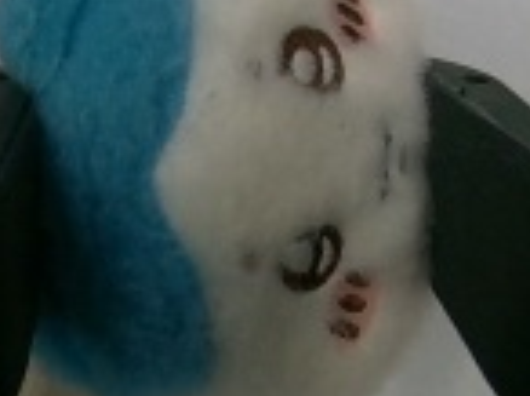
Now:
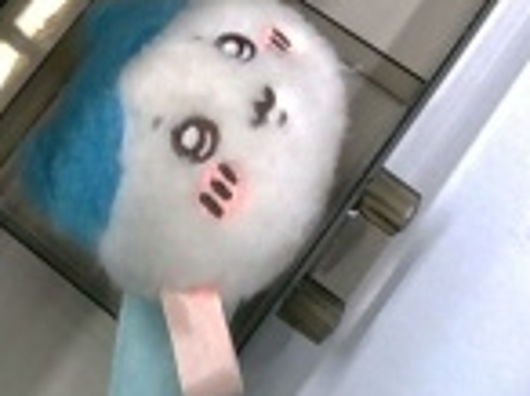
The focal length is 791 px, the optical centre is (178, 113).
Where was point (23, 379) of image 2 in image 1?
out of view
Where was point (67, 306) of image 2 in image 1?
out of view
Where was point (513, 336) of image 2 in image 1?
out of view
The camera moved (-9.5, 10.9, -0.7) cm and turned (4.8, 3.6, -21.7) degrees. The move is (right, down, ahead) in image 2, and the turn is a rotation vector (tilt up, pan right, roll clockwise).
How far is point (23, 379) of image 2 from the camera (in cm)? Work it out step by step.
Same point in image 1: out of view, so can't triangulate
Depth by eye ~ 16.5 cm
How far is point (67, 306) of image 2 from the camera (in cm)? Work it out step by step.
Same point in image 1: out of view, so can't triangulate
Depth by eye ~ 16.8 cm
